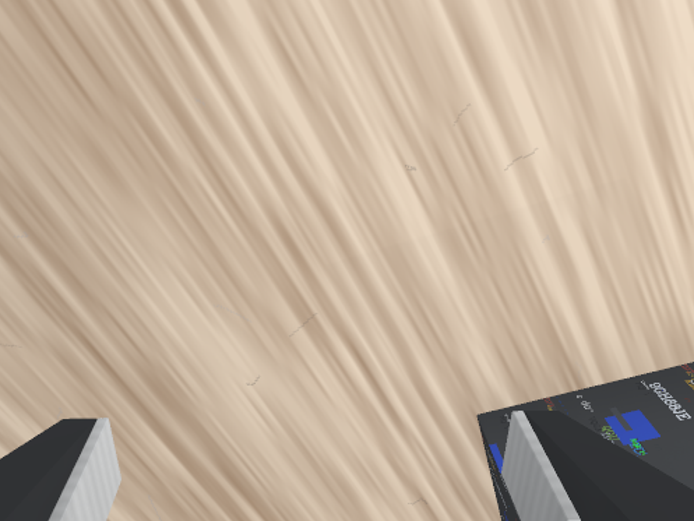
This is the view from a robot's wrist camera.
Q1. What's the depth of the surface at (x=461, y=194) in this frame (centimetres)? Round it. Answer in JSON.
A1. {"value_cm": 22}

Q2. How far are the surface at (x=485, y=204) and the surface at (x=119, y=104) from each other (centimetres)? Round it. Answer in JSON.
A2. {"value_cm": 13}

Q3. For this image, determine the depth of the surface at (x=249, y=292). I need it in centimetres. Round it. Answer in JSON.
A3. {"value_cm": 23}

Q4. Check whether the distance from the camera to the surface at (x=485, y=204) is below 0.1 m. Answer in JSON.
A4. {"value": false}

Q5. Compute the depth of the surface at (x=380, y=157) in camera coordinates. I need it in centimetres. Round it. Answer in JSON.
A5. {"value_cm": 21}

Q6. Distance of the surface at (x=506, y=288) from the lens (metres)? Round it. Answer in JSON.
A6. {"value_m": 0.24}

